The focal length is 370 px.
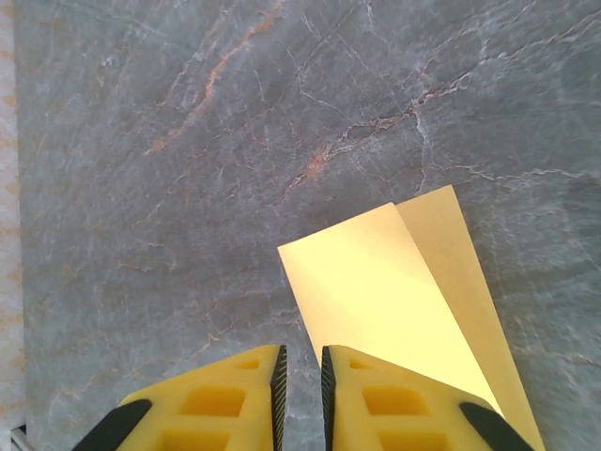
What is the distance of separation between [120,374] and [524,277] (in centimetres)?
36.5

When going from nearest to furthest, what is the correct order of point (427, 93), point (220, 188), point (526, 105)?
point (526, 105) < point (427, 93) < point (220, 188)

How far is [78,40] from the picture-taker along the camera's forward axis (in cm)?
39.8

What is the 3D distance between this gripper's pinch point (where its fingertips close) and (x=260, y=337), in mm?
151

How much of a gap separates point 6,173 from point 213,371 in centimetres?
68.2

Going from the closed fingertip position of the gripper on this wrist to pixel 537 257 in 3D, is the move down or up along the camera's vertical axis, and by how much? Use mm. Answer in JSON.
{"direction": "up", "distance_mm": 21}

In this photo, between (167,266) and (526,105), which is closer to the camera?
(526,105)

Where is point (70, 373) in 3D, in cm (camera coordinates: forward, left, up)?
(43.5, 28.0, -18.1)

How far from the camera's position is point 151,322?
318 millimetres

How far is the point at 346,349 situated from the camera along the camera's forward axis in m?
0.085

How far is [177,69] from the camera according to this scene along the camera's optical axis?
286 millimetres

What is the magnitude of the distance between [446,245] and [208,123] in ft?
0.611

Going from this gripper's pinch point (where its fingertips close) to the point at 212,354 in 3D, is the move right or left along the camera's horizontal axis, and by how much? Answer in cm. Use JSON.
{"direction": "left", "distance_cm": 6.7}

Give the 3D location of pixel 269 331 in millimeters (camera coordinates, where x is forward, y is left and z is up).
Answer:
(232, 22, -69)

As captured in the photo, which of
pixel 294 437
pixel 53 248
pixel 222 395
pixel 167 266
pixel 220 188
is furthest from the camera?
pixel 53 248

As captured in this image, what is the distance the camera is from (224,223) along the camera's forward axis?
10.06 inches

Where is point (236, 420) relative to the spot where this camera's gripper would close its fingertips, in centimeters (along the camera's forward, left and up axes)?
(-3.5, 1.1, 0.3)

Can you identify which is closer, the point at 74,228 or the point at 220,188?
the point at 220,188

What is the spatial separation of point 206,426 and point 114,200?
1.135 feet

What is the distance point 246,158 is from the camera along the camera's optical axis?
24.0 centimetres

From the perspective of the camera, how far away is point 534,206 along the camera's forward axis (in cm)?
14.3

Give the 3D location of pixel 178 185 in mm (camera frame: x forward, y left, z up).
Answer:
(288, 99, 29)

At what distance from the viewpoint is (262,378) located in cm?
7.2

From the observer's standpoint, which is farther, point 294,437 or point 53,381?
point 53,381

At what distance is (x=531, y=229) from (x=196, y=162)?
0.719 ft

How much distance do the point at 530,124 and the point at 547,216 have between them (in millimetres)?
37

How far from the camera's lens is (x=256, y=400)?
6.4 cm
